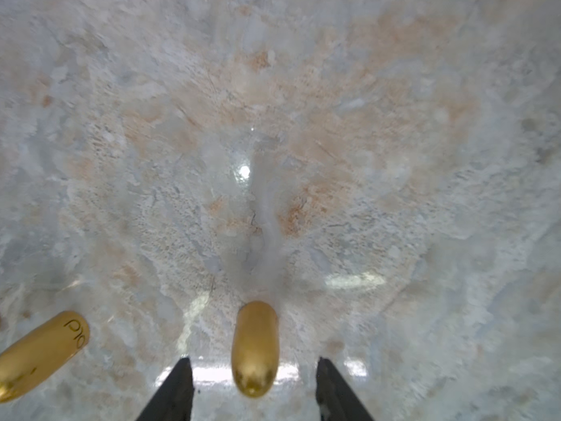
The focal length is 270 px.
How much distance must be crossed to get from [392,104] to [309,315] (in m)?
0.095

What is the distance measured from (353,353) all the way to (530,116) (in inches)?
4.85

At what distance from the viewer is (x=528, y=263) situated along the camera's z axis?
0.130 metres

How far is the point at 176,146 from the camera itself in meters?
0.119

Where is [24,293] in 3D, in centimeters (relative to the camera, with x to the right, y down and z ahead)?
(-12.6, 3.8, 12.1)

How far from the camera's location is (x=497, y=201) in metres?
0.127

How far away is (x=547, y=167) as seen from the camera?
12.7 cm

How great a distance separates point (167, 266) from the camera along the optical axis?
0.123 meters

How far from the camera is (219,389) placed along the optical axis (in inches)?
5.12

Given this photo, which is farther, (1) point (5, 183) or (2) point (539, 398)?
(2) point (539, 398)

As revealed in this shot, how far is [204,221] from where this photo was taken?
12.2 centimetres

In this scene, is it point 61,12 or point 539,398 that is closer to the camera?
point 61,12

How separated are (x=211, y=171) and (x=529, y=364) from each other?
170 millimetres

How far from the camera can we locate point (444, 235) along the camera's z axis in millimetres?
128

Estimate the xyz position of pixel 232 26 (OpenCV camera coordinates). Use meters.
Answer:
(-0.021, -0.073, 0.115)

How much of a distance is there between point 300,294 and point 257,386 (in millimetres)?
44

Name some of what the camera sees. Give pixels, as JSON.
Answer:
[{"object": "cap", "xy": [255, 340]}]
